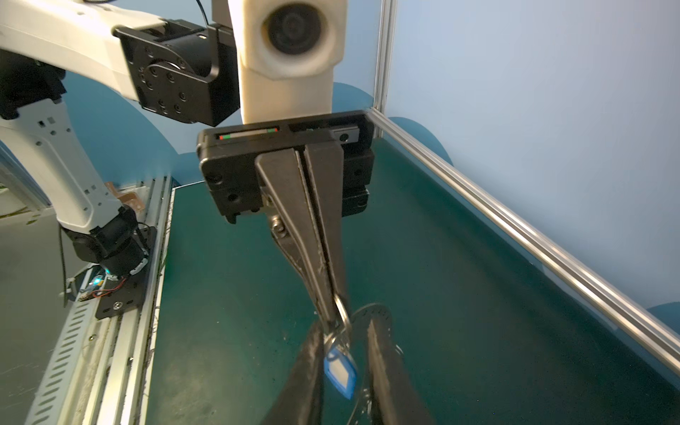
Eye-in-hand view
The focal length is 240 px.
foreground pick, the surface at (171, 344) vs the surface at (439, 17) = the surface at (171, 344)
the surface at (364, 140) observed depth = 15 centimetres
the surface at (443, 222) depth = 59 centimetres
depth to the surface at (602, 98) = 37 centimetres
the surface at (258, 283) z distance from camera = 47 centimetres
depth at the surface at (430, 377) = 36 centimetres
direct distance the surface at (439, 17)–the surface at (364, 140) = 62 centimetres
